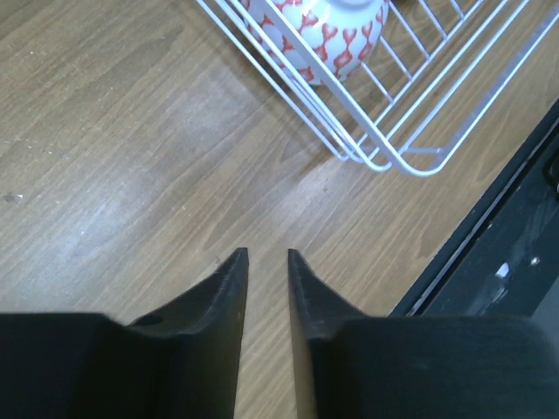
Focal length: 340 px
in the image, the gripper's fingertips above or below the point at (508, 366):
above
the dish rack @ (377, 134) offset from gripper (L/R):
0.062 meters right
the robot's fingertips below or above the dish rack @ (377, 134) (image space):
below
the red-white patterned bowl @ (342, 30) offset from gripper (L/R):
0.047 meters right
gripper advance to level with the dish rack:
0.079 meters
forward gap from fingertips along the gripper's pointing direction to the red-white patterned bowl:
0.157 meters
